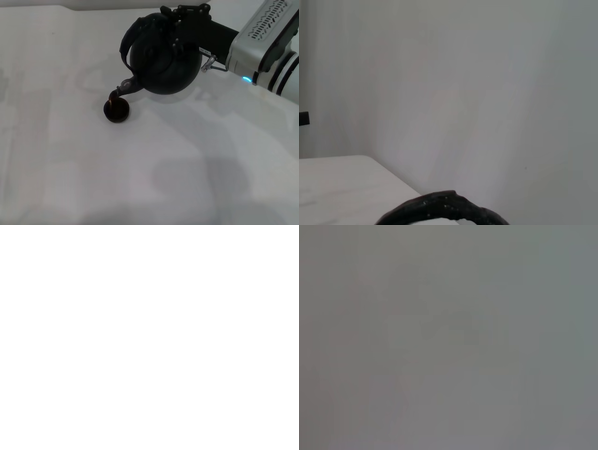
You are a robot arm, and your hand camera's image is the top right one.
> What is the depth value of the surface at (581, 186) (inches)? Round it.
15in
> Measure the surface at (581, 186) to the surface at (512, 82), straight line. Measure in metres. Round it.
0.18m
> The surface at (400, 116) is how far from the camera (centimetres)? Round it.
68cm
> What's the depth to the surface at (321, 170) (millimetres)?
640mm
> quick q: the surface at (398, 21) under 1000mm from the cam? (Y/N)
Y
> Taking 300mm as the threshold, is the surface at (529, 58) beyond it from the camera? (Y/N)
Y
